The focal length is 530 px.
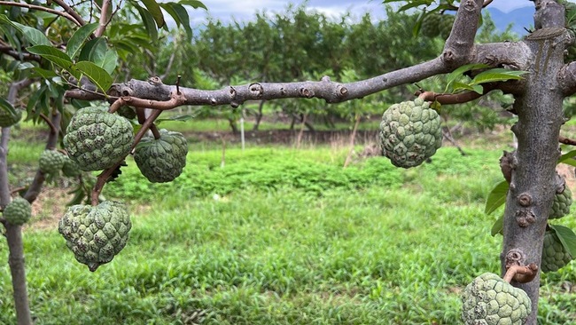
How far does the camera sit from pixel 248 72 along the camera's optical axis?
32.3 ft

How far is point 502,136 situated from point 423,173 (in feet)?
10.6

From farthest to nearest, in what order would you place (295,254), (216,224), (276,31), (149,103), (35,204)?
1. (276,31)
2. (35,204)
3. (216,224)
4. (295,254)
5. (149,103)

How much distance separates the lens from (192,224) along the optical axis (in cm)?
396

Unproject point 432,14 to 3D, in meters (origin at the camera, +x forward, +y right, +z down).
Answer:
(1.29, 0.35, -0.36)

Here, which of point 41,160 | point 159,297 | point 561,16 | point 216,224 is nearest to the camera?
point 561,16

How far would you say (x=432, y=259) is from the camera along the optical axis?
10.3 ft

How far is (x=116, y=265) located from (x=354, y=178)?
2.88 m

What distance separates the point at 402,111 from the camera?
31.5 inches

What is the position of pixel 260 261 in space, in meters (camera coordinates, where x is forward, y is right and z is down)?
(3.16, -0.17, 0.59)

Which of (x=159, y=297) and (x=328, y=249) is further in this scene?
(x=328, y=249)

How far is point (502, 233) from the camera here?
0.98 meters

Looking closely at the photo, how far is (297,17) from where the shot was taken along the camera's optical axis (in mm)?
9594

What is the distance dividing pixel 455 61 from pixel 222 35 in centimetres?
925

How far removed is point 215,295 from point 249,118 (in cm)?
884

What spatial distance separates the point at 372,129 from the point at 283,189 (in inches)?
190

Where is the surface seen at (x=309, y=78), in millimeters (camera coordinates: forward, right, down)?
(9125, 373, -1439)

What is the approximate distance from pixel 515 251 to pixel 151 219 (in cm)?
363

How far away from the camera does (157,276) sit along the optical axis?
2.97m

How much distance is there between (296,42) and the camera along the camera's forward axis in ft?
31.2

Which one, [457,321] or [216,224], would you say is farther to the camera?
[216,224]

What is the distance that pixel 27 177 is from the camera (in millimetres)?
5625

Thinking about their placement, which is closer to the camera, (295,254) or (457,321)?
(457,321)
